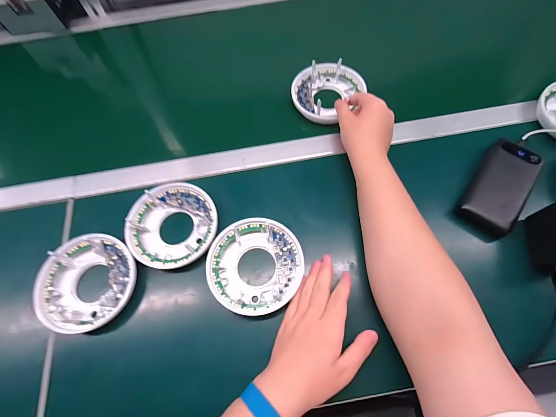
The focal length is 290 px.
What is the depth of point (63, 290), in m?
0.39
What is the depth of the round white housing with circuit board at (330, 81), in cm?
53.1
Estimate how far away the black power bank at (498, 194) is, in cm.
44.1
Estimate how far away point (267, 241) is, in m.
0.40
